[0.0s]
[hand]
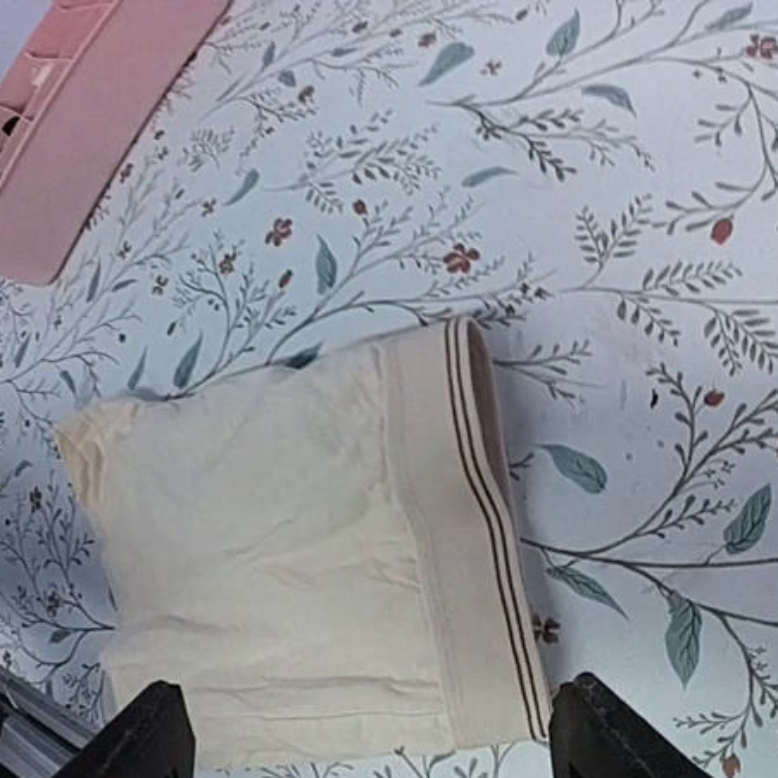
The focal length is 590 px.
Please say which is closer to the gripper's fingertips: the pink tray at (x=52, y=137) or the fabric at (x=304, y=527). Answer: fabric
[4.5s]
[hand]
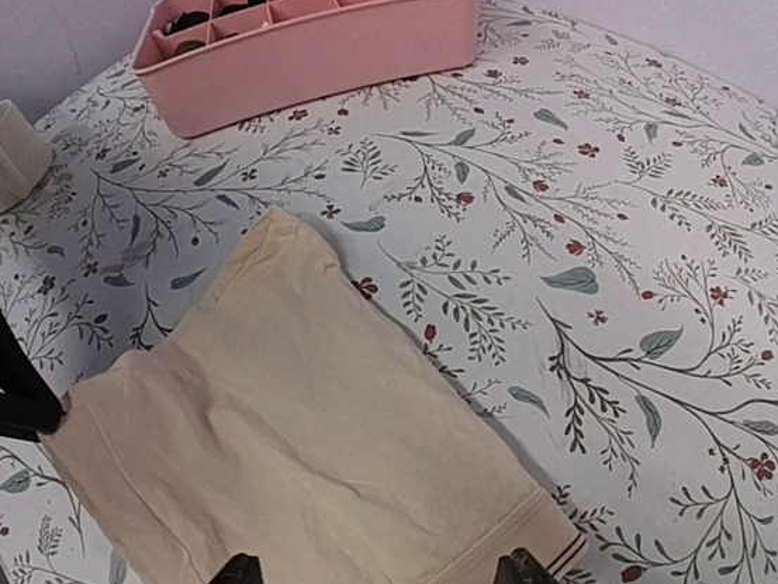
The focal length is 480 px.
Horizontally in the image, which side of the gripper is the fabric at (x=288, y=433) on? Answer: left
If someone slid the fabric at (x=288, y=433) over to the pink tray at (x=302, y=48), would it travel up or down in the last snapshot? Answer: up
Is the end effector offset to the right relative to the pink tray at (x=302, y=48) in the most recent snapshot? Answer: yes
